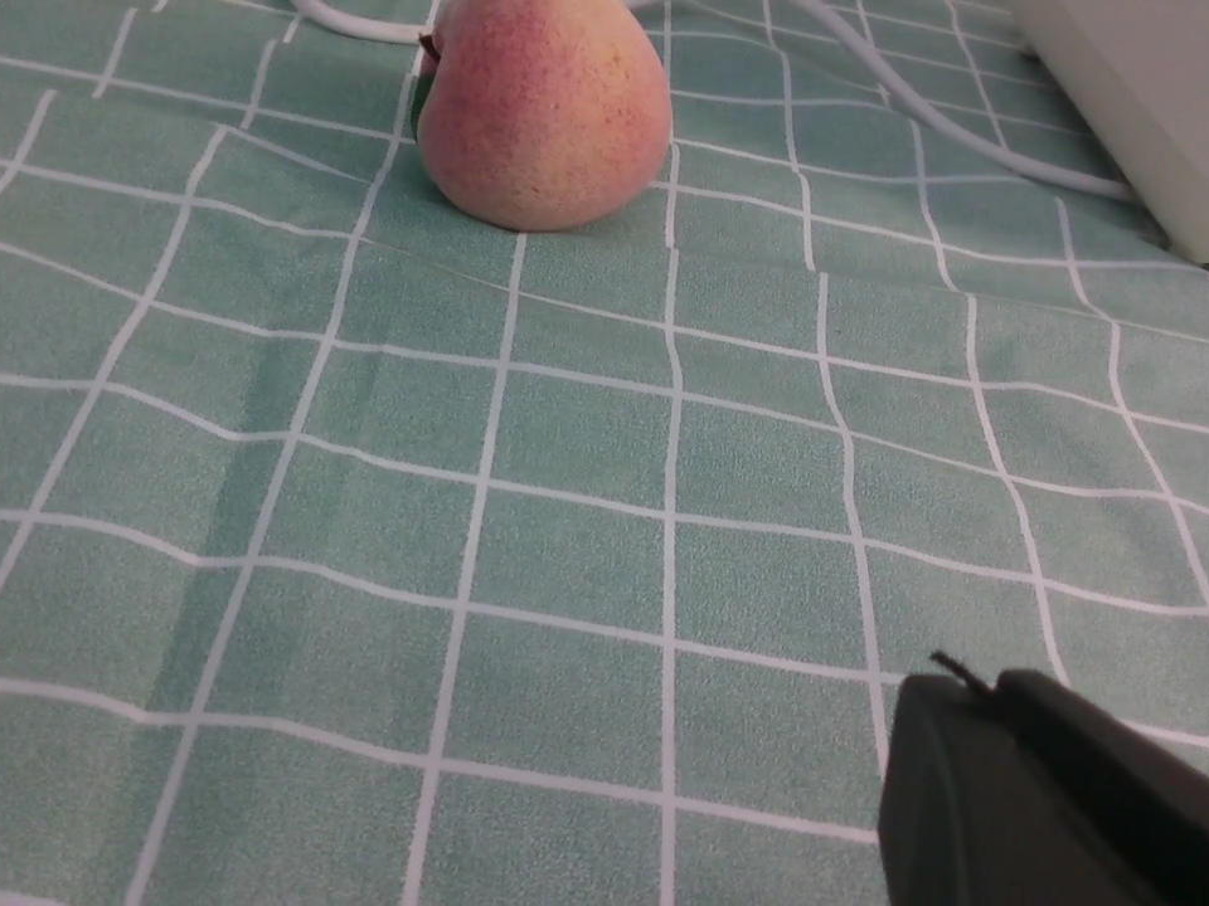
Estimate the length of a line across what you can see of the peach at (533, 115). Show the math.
Physical size ≈ 7.3 cm
Edges: (416, 115), (670, 115)
Size in the image = 670 - 416 = 254 px
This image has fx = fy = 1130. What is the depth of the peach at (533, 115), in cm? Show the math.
Distance = focal length * physical size / size in the image = 1130 * 7.3 / 254 = 32.5 cm
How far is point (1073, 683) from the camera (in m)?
0.26
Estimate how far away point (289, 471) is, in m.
0.26
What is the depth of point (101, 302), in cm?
27.9
